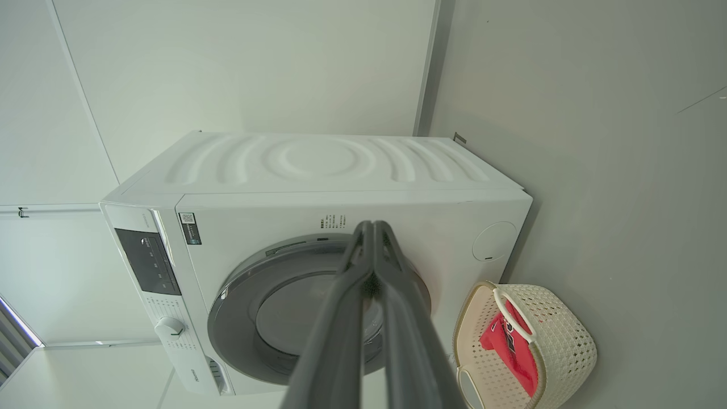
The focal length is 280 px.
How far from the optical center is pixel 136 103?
811mm

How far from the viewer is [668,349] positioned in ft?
0.985

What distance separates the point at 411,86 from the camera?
91.4 cm

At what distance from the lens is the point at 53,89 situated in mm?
739

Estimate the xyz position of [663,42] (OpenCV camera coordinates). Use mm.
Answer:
(335, -205, 284)

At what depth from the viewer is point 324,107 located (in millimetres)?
907

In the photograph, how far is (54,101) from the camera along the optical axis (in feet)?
2.472

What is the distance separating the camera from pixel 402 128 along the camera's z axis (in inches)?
38.83

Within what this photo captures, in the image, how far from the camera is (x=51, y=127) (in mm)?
786

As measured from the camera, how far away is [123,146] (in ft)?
2.839
